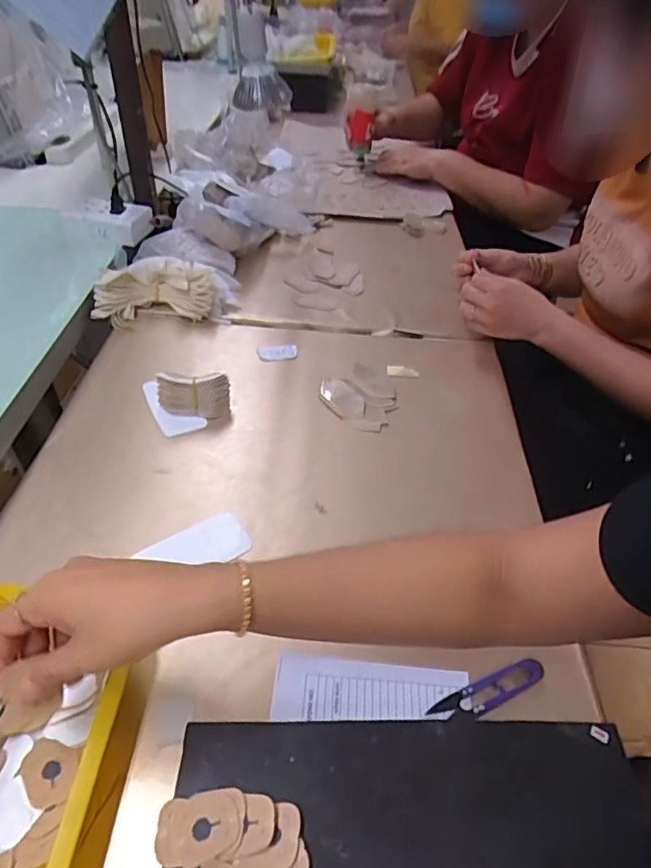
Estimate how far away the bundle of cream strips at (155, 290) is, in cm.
79.3
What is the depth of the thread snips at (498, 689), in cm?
43.6
